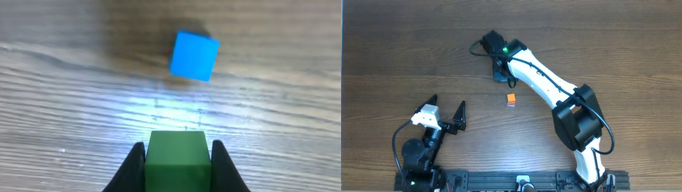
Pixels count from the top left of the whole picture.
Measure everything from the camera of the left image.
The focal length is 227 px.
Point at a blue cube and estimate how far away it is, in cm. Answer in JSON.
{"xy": [194, 55], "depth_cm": 14.0}
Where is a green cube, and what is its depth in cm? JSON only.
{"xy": [178, 160], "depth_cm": 8.5}
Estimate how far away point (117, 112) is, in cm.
17.8
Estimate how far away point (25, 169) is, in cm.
19.2
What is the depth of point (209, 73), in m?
0.143
